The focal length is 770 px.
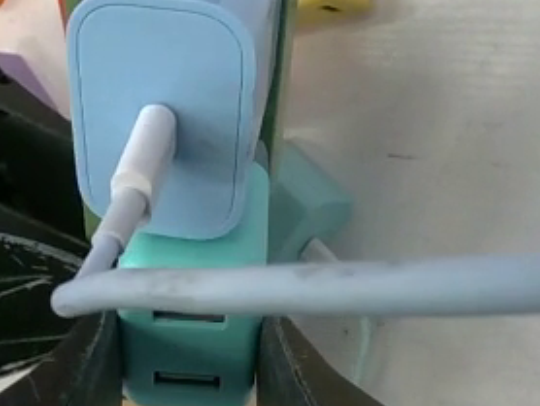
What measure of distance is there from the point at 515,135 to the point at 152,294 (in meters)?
0.176

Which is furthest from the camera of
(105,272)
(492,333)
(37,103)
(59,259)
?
(492,333)

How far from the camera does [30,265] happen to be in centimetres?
18.6

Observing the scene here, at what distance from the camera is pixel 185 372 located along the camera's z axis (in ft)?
0.434

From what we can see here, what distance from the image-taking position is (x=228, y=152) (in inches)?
4.55

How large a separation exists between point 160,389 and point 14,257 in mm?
70

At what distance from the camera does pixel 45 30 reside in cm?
38.2

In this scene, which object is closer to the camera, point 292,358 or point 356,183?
point 292,358

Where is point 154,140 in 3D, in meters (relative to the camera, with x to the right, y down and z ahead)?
(-0.016, -0.009, 0.107)

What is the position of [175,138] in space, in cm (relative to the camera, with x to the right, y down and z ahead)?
(-1.4, -1.0, 11.5)

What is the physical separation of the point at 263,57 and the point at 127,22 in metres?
0.022

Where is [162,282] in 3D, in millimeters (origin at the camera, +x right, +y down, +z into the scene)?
(-15, 11, 102)

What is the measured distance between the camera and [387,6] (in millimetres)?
274

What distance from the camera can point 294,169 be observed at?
0.269 metres

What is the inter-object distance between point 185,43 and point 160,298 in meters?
0.035

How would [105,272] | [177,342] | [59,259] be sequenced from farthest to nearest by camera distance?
1. [59,259]
2. [177,342]
3. [105,272]

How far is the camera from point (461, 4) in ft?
0.849

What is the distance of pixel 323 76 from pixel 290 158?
0.120ft

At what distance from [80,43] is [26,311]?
0.353 ft

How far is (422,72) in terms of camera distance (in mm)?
266

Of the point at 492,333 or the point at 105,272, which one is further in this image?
the point at 492,333

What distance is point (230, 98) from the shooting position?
11.1cm

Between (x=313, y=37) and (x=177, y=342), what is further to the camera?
(x=313, y=37)
